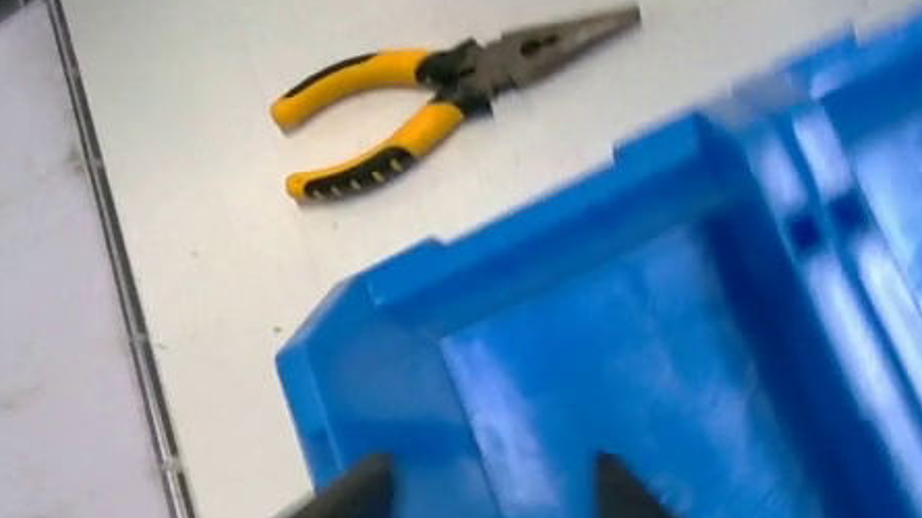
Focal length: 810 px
Does the pliers at <469, 75> need to move down or up in the image so that it reaches the blue bin at <865, 307>?
Answer: down
Would a 53 cm advance of the gripper leave its fingertips short of the spot where they're even with the pliers at <469, 75>?
Answer: No
Answer right or left: which side of the pliers at <469, 75> is the gripper on in the image?
Answer: right
In which horizontal direction in the image should the gripper be moved to increase its clearance from the blue bin at <865, 307>?
Answer: left
Seen from the camera, does the pliers at <469, 75> appear farther or closer than the blue bin at <865, 307>?
Answer: farther
